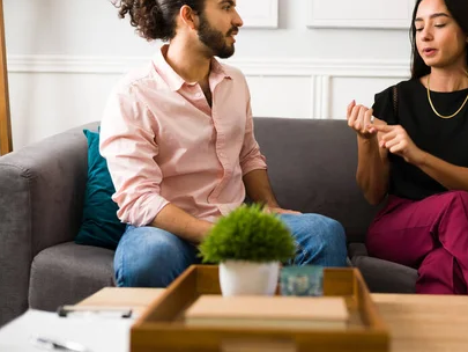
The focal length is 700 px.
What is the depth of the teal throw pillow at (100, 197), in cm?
206.2
